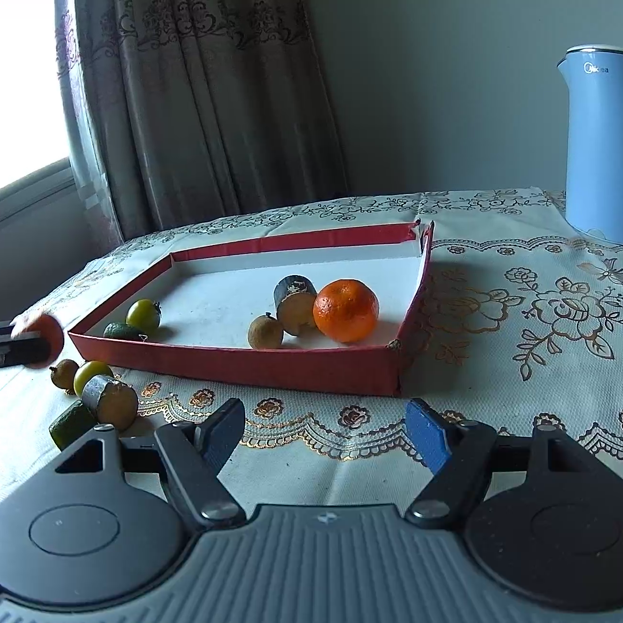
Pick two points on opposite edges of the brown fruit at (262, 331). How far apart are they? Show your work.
Actual size ~ 2.5 cm
Endpoints: (248, 331), (283, 331)
Apparent size = 283 - 248 = 35 px
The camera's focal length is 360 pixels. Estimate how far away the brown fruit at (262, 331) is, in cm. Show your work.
Distance = focal length * actual size / apparent size = 360 * 2.5 / 35 = 25.7 cm
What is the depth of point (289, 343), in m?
0.260
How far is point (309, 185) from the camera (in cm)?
124.7
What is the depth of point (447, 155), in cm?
101.9
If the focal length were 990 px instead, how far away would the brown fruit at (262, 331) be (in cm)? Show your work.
Distance = focal length * actual size / apparent size = 990 * 2.5 / 35 = 70.7 cm
